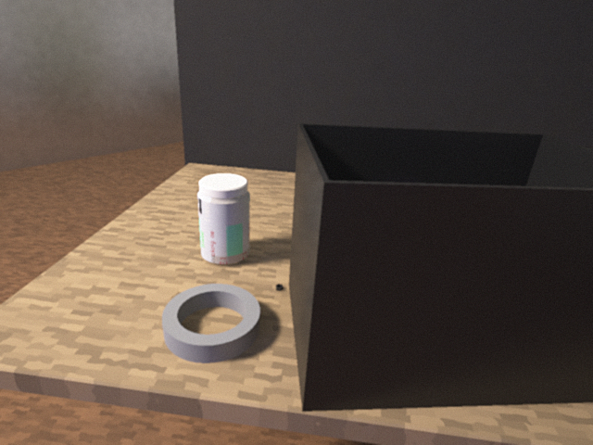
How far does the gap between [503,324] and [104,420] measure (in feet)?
3.699

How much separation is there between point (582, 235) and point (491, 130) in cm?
67.6

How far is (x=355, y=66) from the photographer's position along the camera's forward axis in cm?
85.4

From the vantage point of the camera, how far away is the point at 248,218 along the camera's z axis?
1.811 feet

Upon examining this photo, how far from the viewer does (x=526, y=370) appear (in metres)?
0.344

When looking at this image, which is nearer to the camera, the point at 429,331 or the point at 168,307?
the point at 429,331

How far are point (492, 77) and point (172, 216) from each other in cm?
74.0

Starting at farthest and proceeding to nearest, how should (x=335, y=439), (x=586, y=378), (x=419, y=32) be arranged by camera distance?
(x=335, y=439)
(x=419, y=32)
(x=586, y=378)

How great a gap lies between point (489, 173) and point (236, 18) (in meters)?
0.656

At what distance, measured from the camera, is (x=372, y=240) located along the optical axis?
0.272m

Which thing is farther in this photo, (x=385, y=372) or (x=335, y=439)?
(x=335, y=439)

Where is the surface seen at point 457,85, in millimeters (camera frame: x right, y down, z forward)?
(360, -306, 847)

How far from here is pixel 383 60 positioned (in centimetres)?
84.3

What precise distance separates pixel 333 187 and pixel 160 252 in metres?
0.408

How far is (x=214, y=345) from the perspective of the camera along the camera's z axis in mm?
380

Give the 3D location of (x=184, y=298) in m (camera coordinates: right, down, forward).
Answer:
(-0.131, 0.089, 0.445)

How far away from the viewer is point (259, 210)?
74.5cm

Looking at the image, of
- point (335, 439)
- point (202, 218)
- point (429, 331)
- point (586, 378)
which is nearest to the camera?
point (429, 331)

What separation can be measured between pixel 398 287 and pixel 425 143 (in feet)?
0.736

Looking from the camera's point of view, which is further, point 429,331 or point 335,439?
point 335,439

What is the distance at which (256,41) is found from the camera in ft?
2.808

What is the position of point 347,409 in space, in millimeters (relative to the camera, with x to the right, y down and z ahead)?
(47, 172, 348)

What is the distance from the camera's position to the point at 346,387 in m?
0.335
